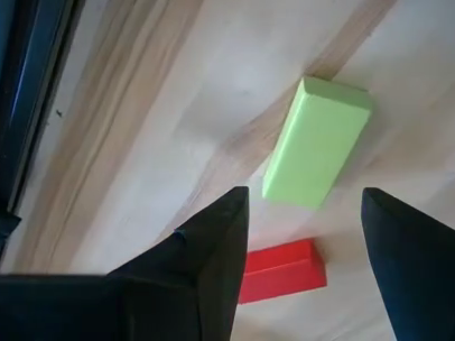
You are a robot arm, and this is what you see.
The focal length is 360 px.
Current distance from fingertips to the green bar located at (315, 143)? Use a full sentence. The gap from the gripper tips to the green bar located at (315, 143) is around 4.7 cm.
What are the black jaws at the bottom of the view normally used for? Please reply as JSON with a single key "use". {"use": "gripping and picking up objects"}
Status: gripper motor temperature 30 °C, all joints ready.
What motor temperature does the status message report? 30 °C
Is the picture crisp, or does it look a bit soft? It looks a bit soft and slightly blurry rather than crisp.
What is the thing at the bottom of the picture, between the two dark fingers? It is a red rectangular block lying on the wooden surface.
